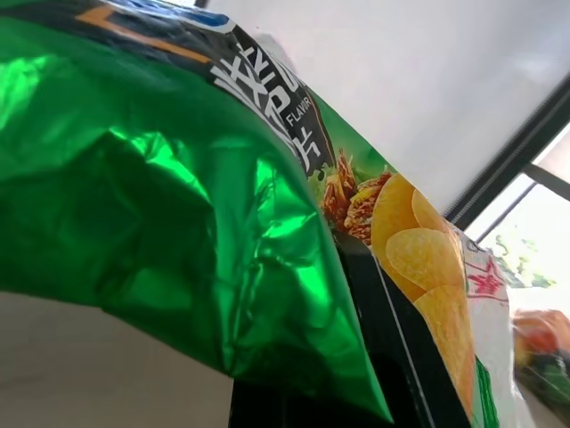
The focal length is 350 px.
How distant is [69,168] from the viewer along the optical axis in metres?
0.060

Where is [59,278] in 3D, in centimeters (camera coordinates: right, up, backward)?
(-3.9, -1.2, -6.1)

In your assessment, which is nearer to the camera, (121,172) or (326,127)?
(121,172)

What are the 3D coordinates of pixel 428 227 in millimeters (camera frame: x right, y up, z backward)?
(48, -5, -114)

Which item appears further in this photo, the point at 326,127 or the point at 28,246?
the point at 326,127

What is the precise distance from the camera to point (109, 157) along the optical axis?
62 millimetres

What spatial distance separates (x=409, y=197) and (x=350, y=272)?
0.064 meters

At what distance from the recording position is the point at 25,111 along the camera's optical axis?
61 millimetres

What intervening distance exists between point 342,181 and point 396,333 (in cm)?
6.5

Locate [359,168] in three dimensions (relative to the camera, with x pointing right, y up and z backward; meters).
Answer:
(0.027, 0.015, -0.121)

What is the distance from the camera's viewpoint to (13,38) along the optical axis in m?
0.067

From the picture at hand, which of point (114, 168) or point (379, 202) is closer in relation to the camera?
point (114, 168)

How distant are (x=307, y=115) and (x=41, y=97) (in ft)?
0.251

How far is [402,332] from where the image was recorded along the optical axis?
0.064m

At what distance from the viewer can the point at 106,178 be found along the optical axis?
0.063 metres

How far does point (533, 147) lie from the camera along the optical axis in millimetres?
747

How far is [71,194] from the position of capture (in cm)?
6.0

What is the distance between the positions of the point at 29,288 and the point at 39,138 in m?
0.026

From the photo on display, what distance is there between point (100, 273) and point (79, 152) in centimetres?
2.2

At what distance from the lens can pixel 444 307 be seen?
3.93 inches
